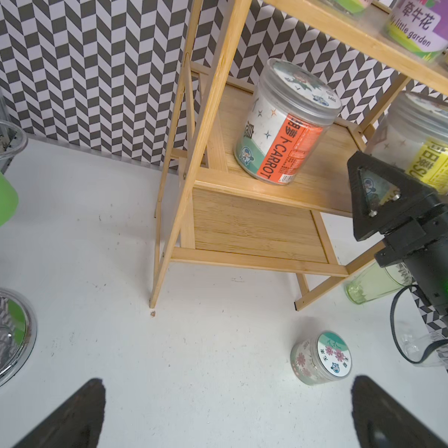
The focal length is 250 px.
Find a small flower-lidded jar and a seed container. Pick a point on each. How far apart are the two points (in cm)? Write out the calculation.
Small flower-lidded jar: pixel (322, 358), depth ≈ 45.0 cm
Seed container: pixel (434, 143), depth ≈ 22.8 cm
Difference across the image ≈ 28.1 cm
Depth difference = 45.0 − 22.8 = 22.2 cm
Straight-line distance = √(difference across the image² + depth difference²) = √(28.1² + 22.2²) = 35.8 cm
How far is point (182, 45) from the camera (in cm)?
47.2
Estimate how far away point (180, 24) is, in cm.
44.8
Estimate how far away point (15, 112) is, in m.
0.554
